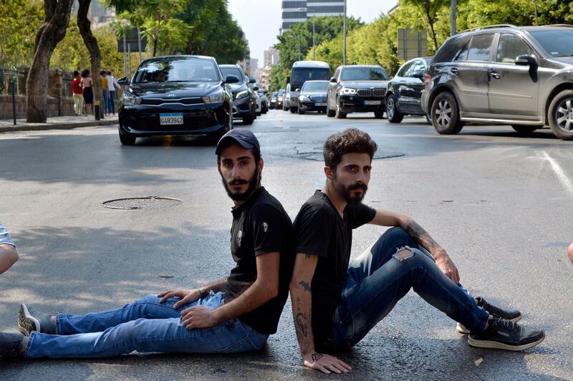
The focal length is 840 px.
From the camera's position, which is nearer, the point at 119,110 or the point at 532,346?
the point at 532,346

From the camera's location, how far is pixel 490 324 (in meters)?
3.85

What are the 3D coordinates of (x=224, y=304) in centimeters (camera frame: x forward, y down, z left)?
(377, 51, 28)

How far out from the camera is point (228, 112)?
15188 mm

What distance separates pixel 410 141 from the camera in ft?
50.1

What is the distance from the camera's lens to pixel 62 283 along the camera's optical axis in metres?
5.14

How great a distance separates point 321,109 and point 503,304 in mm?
31188

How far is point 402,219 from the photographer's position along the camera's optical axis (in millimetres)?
4160

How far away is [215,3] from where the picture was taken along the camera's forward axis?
62.2m

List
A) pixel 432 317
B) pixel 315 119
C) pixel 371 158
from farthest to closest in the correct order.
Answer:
pixel 315 119, pixel 432 317, pixel 371 158

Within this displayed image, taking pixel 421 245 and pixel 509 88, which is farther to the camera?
pixel 509 88

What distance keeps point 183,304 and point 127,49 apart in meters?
44.9

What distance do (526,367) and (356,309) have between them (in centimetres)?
77

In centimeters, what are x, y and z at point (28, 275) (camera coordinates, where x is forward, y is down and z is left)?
(537, 54, 165)

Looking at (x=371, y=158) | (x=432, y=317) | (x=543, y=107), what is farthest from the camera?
(x=543, y=107)

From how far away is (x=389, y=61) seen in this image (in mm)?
62625

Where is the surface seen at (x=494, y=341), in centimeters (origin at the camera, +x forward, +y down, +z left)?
(386, 70, -96)

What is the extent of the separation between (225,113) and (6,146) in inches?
170

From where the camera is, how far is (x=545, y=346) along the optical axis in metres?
3.90

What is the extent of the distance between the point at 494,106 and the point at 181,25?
41869 millimetres

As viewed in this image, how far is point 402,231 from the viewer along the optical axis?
407 centimetres

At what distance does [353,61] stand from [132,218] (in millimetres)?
73053

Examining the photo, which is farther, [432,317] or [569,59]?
[569,59]
